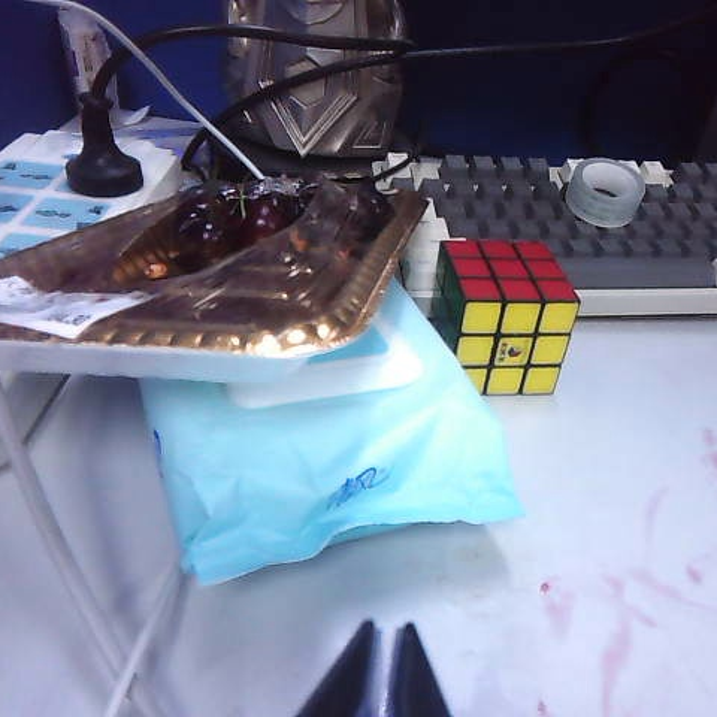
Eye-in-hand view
- L/R offset to the pale blue wipe packet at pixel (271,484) from the tips?
- 5.2 cm to the left
- Determine the axial distance between the fingertips and the pale blue wipe packet.
- ~10.9 cm
